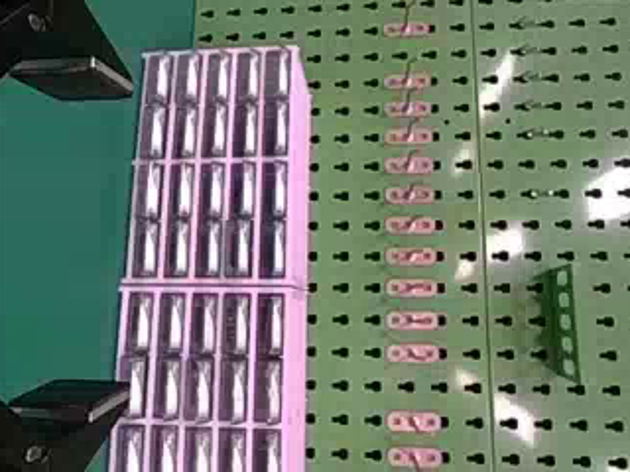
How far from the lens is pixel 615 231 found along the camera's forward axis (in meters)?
0.633

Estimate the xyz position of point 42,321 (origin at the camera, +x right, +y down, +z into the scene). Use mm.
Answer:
(-268, 84, 424)

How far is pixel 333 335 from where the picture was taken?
65.8 cm

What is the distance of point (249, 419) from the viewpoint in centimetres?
50.4

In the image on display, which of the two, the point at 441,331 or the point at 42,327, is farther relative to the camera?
the point at 441,331

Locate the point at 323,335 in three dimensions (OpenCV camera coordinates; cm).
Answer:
(1.4, 15.5, 66.0)

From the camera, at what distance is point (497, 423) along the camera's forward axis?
0.606 meters

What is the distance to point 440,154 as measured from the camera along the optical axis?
2.255 feet

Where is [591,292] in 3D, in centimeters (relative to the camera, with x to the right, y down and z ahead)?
(41.8, 8.5, 62.1)

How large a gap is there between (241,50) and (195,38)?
0.788ft

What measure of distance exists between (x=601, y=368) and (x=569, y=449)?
12.5cm

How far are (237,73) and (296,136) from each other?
11.6 cm

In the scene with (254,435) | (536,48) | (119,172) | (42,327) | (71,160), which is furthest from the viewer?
(536,48)

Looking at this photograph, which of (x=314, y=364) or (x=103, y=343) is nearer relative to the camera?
(x=103, y=343)

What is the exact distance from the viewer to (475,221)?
0.662 metres

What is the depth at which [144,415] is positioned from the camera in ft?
1.705

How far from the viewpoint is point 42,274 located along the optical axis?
42.4 cm

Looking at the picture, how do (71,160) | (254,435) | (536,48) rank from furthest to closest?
(536,48)
(254,435)
(71,160)

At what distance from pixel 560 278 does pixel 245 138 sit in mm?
485

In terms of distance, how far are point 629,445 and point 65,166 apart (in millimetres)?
811

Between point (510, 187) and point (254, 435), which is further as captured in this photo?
point (510, 187)

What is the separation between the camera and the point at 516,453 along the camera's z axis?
59.6cm

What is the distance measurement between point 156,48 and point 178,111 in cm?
13.9
